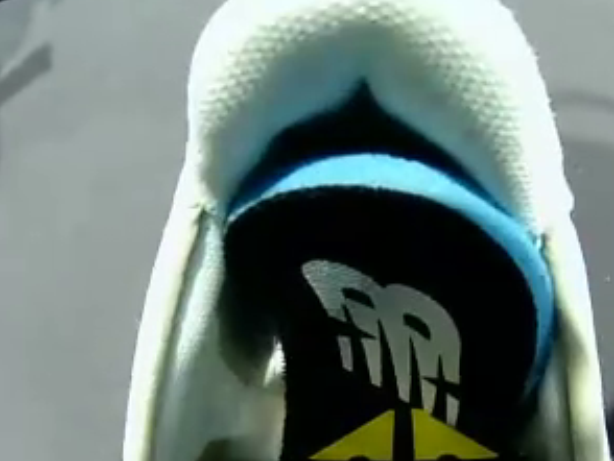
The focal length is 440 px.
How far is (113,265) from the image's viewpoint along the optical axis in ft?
0.541

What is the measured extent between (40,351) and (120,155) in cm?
9.0

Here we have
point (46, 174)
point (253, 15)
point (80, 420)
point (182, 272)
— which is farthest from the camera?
point (46, 174)

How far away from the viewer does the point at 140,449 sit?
60mm

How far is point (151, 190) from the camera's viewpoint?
0.174 metres

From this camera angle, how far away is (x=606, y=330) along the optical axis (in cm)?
12.9

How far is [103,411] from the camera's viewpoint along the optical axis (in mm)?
145

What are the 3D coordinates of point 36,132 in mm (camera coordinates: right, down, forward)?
(-146, -52, 200)

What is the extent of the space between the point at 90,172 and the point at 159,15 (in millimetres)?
97

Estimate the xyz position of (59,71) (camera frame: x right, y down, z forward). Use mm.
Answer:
(-146, -90, 214)

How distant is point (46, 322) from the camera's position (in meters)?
0.161

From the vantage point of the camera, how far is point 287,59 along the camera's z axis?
0.049 m

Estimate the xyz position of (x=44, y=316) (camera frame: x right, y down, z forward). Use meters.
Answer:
(-0.113, 0.033, 0.162)

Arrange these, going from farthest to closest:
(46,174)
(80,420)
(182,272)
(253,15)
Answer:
(46,174), (80,420), (182,272), (253,15)

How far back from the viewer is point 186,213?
0.070 m

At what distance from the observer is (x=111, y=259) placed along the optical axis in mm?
166

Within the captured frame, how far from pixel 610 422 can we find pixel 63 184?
0.245m

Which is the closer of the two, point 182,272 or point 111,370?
point 182,272

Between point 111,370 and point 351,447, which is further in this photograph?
point 111,370

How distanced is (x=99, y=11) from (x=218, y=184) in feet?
0.784

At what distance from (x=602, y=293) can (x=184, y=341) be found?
142 mm

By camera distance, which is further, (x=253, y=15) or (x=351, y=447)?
(x=351, y=447)

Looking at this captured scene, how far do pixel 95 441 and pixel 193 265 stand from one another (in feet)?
0.395
